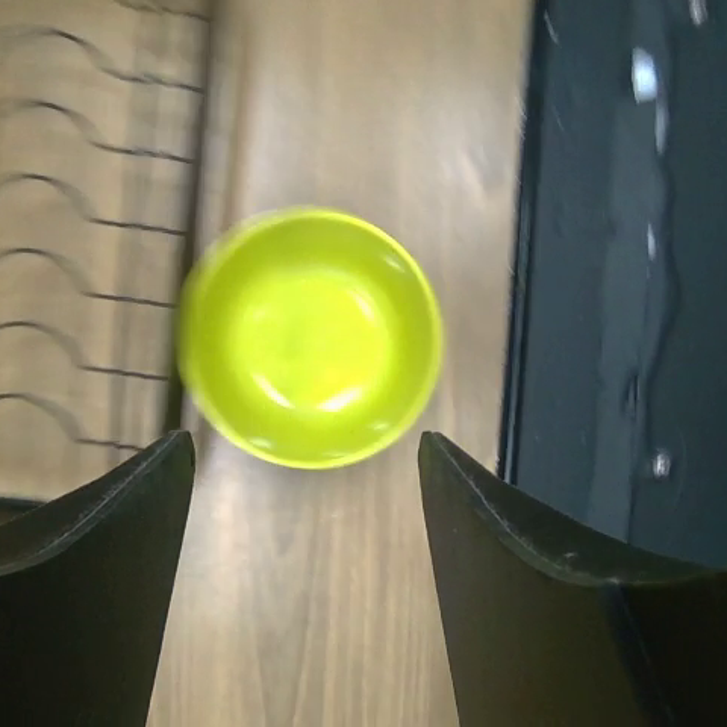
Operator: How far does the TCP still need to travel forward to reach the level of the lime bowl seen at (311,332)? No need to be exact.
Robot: 5 in
